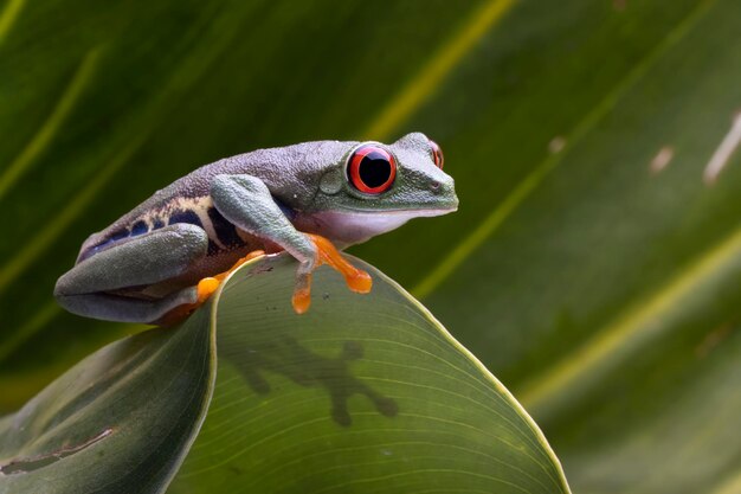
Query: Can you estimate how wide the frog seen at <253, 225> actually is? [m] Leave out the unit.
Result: 0.020
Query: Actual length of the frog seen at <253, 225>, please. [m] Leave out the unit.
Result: 0.050
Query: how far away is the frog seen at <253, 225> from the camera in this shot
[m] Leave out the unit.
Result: 0.150
